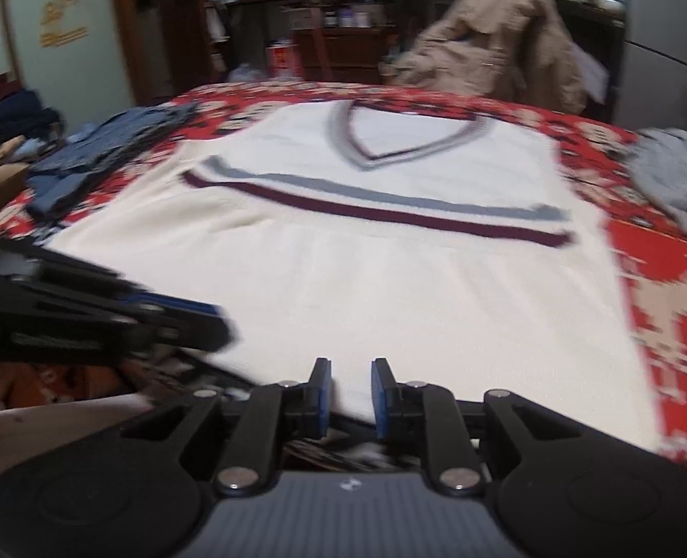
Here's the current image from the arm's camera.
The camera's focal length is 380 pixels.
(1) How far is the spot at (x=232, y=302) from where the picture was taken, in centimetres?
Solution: The camera is 21.9 centimetres from the spot at (x=232, y=302).
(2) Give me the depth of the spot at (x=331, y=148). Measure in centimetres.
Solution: It's about 37.7 centimetres away.
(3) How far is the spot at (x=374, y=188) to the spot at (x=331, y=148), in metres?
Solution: They're about 0.102 metres apart.
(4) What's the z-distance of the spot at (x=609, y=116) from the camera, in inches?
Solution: It's roughly 45.5 inches from the lens.
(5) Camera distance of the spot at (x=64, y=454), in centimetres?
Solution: Close to 5.0 centimetres.
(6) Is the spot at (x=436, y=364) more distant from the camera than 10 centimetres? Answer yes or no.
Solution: yes
